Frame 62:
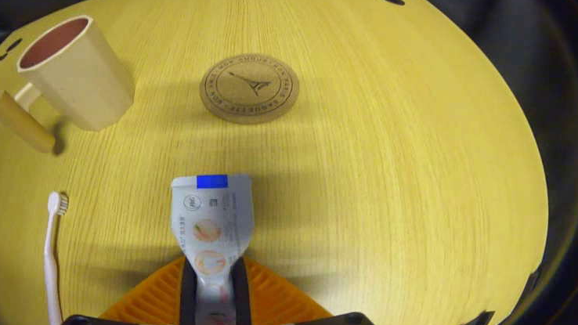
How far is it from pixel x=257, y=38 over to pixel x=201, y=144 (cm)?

15.4 centimetres

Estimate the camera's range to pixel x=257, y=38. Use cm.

24.1 centimetres

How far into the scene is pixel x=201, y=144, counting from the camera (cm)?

17.8 centimetres

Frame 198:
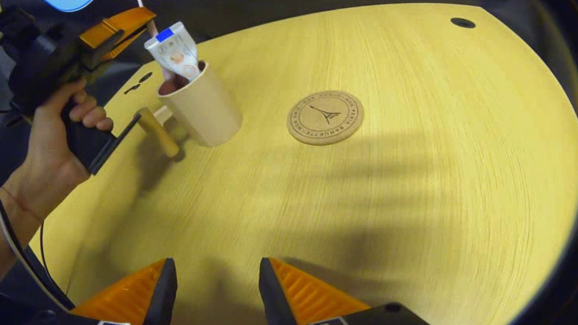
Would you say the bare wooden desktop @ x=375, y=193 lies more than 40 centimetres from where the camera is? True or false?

False

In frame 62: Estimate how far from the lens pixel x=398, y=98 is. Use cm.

21.5 centimetres

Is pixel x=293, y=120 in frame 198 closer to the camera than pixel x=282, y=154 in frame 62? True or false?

False

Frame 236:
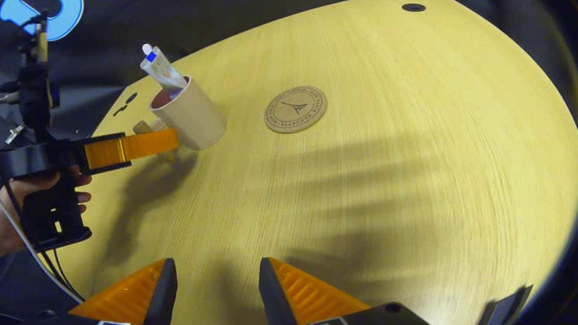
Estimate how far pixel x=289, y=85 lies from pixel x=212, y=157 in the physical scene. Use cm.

16.2 centimetres

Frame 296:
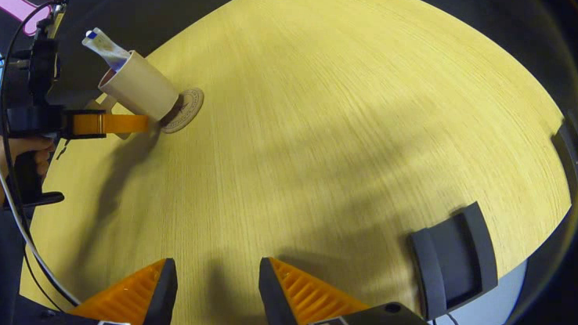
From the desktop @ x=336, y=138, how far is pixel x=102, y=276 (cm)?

32.5 centimetres

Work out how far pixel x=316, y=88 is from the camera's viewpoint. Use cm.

23.8 centimetres

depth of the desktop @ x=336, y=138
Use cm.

20.0 centimetres

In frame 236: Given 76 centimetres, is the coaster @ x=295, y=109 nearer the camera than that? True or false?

True

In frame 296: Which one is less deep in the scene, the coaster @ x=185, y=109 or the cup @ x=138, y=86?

The cup

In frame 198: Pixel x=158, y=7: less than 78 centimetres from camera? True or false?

True

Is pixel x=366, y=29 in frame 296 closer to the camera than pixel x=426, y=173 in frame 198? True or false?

False

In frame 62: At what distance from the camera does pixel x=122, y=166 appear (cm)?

16.3 centimetres

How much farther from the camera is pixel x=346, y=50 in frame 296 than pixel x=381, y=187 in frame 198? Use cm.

5.4 centimetres

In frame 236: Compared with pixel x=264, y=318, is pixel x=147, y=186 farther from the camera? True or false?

True

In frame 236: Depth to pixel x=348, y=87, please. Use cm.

30.1 centimetres

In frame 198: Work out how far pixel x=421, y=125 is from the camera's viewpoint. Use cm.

21.6 centimetres

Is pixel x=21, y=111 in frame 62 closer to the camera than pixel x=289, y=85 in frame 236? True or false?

True

